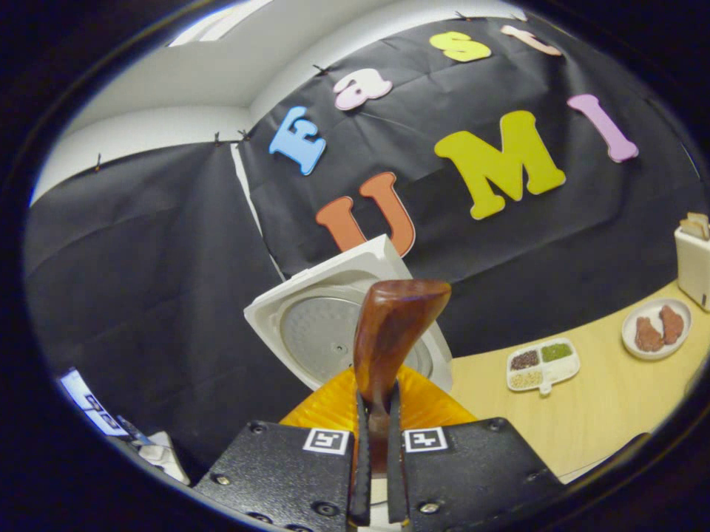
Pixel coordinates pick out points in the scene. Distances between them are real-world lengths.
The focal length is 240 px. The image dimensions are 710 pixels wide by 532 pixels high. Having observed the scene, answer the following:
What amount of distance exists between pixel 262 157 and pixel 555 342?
116.8cm

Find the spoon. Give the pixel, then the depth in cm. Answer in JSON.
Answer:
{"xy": [393, 332], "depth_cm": 8.3}

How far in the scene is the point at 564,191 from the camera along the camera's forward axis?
46.0 centimetres

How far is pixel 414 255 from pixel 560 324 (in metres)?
0.569

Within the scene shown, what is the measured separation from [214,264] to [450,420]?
0.975 metres

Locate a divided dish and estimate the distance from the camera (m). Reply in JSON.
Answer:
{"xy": [543, 363], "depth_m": 0.360}

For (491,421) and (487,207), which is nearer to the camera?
(491,421)

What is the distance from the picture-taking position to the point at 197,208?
0.853m

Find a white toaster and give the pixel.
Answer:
[700,262]

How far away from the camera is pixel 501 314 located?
609 mm

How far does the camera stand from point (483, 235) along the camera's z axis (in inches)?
23.62

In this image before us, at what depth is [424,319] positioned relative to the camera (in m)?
0.081

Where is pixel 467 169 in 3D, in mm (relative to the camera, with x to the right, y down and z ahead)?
(315, -316, 573)

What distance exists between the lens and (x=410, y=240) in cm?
68.3

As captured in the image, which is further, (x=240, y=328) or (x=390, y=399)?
(x=240, y=328)

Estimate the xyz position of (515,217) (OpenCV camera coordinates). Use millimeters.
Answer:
(450, -160, 552)

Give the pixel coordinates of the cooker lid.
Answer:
[313, 332]

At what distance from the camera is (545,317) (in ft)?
1.818

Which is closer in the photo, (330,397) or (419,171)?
(330,397)

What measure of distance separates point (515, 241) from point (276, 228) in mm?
786

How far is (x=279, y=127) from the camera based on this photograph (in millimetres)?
748
